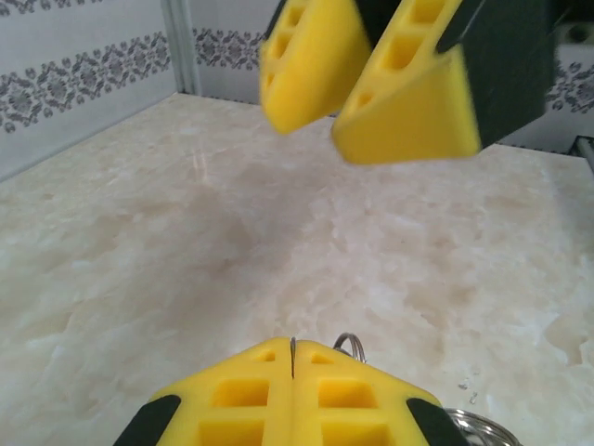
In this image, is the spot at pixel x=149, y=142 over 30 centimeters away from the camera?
yes
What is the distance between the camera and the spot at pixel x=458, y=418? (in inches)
9.1
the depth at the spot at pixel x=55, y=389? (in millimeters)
249
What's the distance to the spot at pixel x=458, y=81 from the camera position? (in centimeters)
8.7
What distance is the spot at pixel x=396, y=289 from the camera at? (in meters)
0.321
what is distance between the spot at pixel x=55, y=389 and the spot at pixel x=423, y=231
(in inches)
13.7
